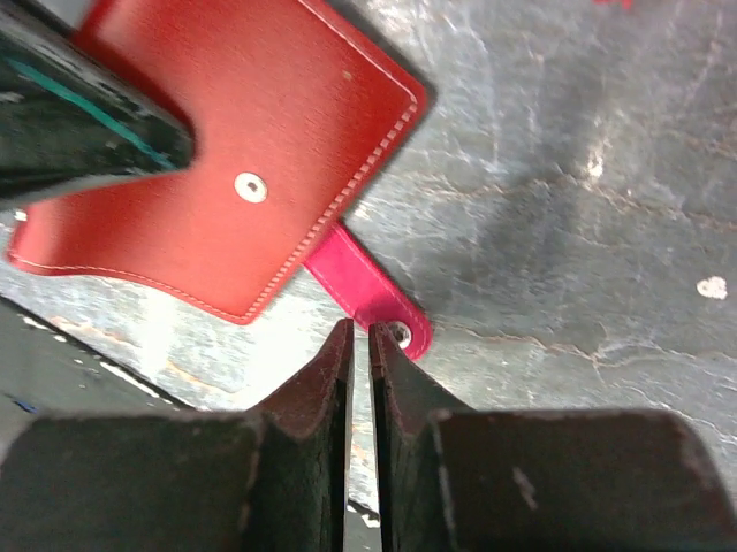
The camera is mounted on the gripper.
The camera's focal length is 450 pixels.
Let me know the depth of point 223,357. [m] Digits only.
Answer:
0.186
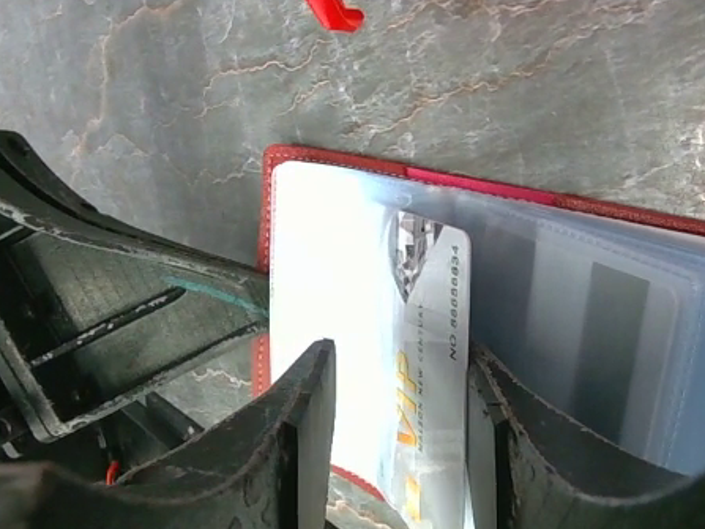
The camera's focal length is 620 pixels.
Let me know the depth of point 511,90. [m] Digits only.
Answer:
0.137
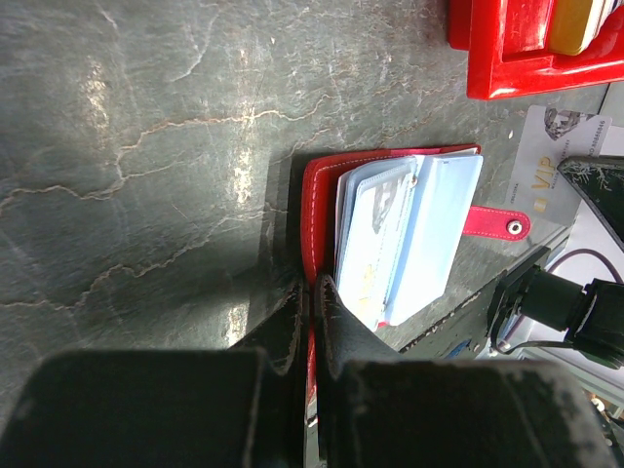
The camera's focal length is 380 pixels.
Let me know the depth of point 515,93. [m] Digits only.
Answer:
0.146
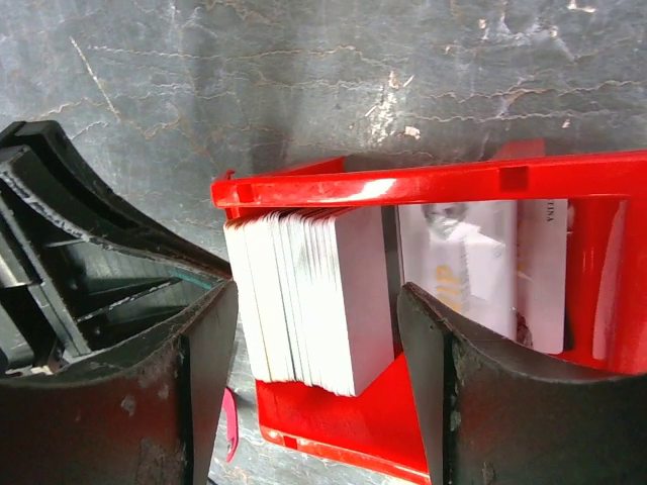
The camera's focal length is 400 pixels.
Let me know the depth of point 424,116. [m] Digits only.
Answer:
0.184
